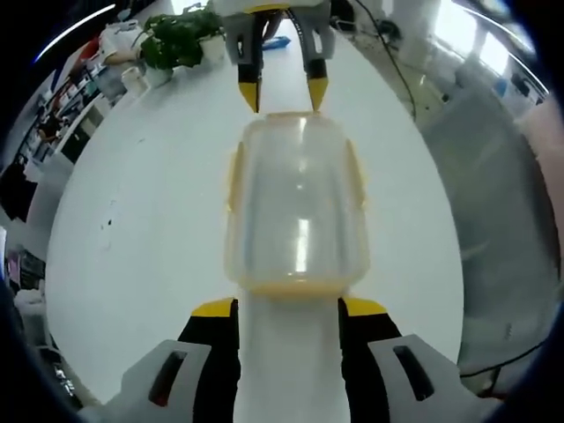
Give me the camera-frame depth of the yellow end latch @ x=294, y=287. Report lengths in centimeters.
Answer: Roughly 18 centimeters
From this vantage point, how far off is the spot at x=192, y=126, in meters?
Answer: Roughly 0.31 meters
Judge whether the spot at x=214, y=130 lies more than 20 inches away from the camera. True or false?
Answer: False
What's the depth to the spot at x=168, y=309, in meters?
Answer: Roughly 0.18 meters
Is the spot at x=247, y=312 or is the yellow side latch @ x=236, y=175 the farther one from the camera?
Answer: The yellow side latch @ x=236, y=175
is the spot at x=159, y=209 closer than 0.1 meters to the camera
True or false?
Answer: False
